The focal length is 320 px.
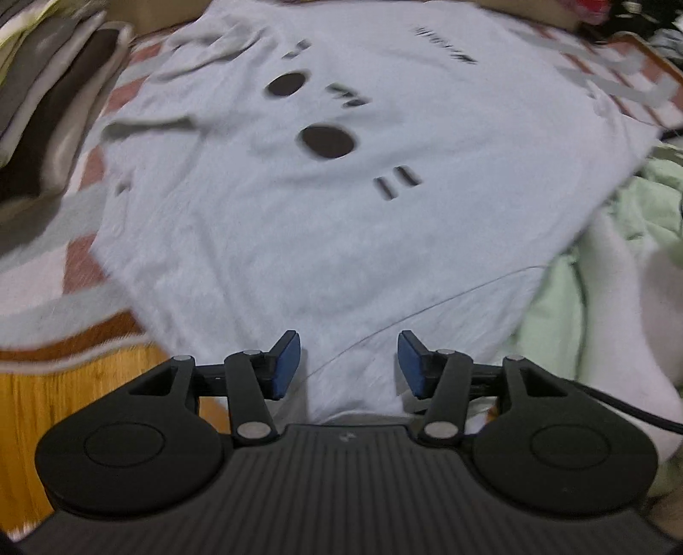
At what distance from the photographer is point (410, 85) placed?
1.039ft

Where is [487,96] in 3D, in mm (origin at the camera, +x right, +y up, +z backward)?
(172, 209, -319)

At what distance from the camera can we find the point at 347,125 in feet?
0.92

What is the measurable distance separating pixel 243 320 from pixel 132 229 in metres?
0.14

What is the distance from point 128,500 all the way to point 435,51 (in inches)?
20.06

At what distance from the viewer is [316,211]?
23.7 centimetres

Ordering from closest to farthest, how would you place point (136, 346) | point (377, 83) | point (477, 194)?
point (136, 346)
point (477, 194)
point (377, 83)

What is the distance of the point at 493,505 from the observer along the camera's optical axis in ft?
0.13

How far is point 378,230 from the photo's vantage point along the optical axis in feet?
0.74

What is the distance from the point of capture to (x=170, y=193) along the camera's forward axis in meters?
0.25

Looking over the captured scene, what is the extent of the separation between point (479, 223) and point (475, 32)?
0.45 meters

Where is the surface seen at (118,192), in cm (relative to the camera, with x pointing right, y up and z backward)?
(-21.9, 7.4, -24.6)

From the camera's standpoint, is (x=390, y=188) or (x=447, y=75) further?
(x=447, y=75)

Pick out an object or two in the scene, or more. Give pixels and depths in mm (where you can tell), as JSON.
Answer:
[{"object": "pale green cloth", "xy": [576, 308]}, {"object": "checked blanket", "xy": [77, 260], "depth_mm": 215}, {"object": "pale grey T-shirt", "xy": [307, 222], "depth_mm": 233}]

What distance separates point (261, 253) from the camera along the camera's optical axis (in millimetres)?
220

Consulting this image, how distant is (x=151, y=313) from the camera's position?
196 millimetres

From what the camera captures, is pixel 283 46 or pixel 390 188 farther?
pixel 283 46

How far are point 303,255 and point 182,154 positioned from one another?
0.556ft
